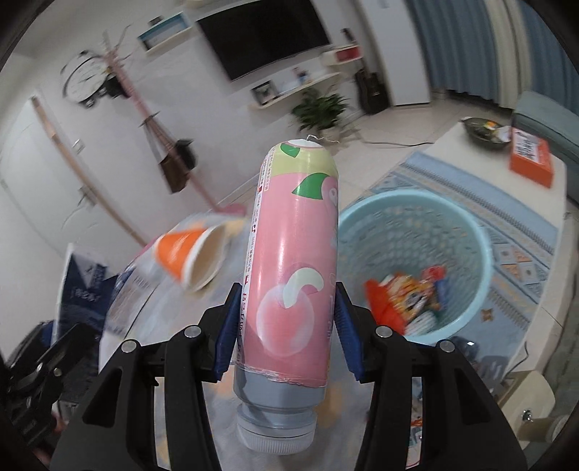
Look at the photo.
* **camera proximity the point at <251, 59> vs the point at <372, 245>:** the point at <372, 245>
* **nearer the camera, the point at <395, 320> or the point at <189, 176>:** the point at <395, 320>
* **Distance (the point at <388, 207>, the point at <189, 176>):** 138cm
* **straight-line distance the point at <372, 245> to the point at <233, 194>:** 162cm
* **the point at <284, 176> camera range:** 10cm
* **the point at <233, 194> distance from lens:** 186cm
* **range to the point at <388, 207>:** 37cm
